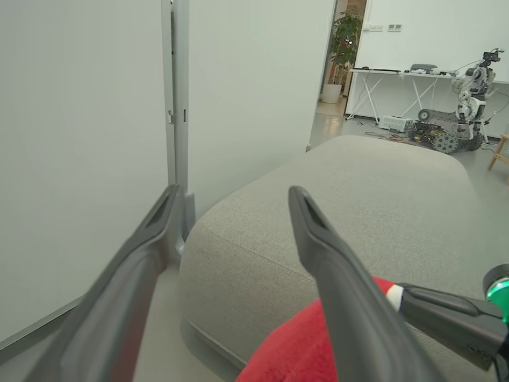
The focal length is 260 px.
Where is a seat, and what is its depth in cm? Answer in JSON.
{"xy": [367, 198], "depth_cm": 57.2}
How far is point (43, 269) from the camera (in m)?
0.541
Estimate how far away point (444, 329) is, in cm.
16.3
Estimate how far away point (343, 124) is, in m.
3.756
